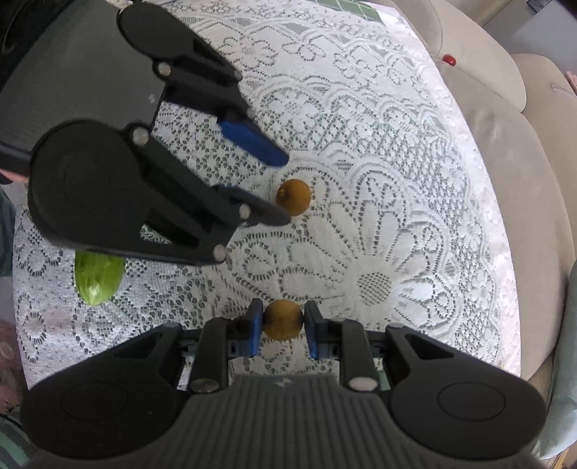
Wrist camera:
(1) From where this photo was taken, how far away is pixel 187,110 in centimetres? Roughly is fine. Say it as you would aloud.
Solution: Twenty centimetres.
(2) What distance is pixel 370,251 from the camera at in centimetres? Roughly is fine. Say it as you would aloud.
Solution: Twenty-two centimetres.
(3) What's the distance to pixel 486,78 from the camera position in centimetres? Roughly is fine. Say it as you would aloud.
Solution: Forty-nine centimetres.
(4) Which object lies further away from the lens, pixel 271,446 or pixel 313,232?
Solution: Pixel 313,232.
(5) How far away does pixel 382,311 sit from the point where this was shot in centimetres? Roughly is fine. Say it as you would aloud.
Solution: Twenty-one centimetres.
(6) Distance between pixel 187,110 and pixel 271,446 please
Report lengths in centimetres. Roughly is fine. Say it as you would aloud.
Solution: Twenty-three centimetres.
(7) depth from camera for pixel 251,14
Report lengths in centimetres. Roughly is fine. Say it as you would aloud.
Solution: Twenty-six centimetres.
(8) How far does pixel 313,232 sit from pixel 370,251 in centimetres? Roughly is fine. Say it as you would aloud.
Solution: Five centimetres.
